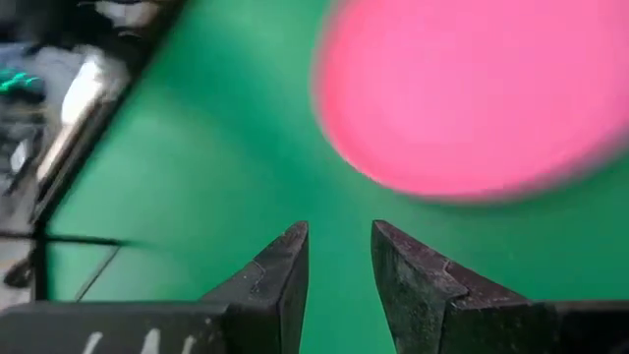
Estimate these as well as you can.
lateral offset of the pink top plate at (473,88) from the gripper fingers, in m?

Right 0.089 m

How much up-down offset separates the pink top plate at (473,88) from the TCP's approach line in the tool frame, in m?

Up 0.041 m

Robot, how far forward along the gripper's axis is the pink top plate at (473,88) from your fingertips, in m?

0.113 m

